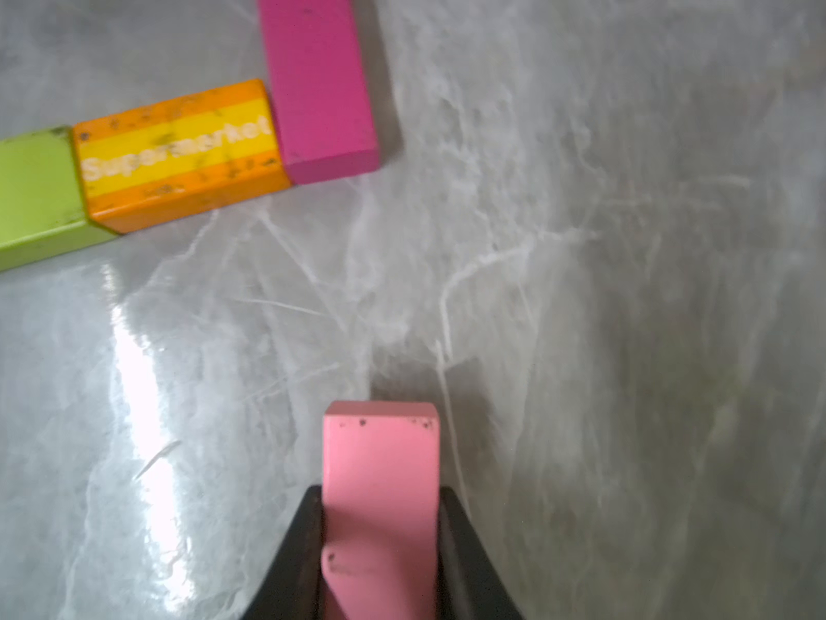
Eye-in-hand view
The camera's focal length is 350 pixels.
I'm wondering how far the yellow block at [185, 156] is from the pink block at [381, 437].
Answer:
~9.4cm
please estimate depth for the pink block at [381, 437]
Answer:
~8.4cm
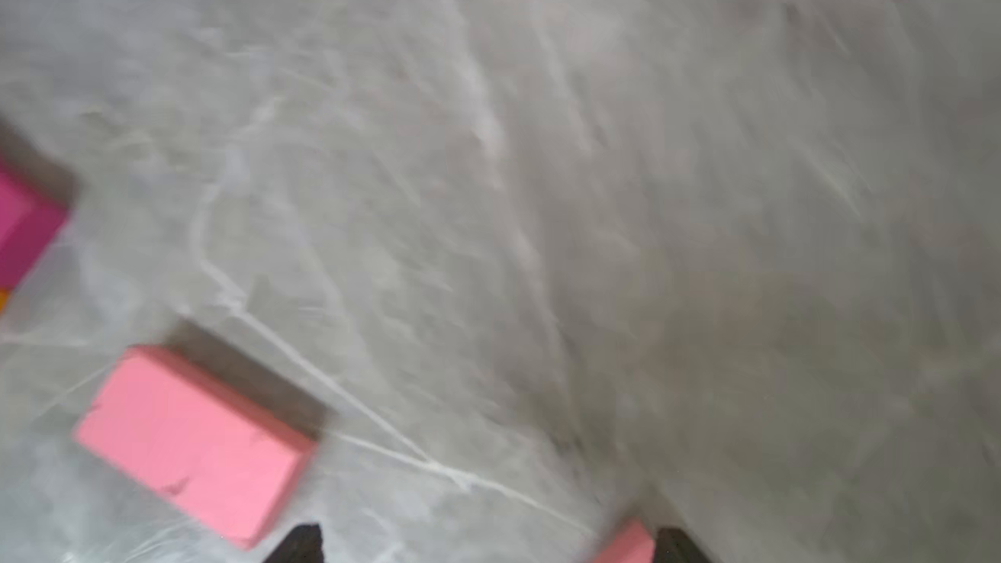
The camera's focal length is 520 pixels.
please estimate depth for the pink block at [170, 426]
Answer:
~14.8cm
